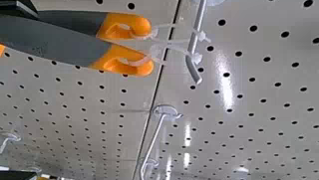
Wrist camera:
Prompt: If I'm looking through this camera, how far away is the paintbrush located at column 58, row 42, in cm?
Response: 11.4 centimetres

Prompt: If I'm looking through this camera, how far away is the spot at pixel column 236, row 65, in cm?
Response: 23.5 centimetres

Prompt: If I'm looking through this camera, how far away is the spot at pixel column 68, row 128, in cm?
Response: 36.1 centimetres

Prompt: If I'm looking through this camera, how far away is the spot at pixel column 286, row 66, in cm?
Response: 23.2 centimetres

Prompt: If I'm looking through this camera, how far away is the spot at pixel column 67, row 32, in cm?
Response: 11.2 centimetres

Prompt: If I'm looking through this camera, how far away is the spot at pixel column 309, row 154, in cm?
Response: 35.1 centimetres

